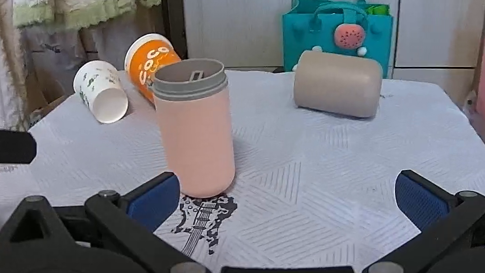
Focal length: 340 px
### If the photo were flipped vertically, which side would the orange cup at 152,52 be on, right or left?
Left.

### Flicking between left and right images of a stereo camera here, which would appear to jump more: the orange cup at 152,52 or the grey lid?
The grey lid.

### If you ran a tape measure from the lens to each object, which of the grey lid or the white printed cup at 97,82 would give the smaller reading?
The grey lid.

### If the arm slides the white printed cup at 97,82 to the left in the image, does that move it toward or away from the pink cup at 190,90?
Away from.

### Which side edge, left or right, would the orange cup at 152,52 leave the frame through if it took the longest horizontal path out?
Right.

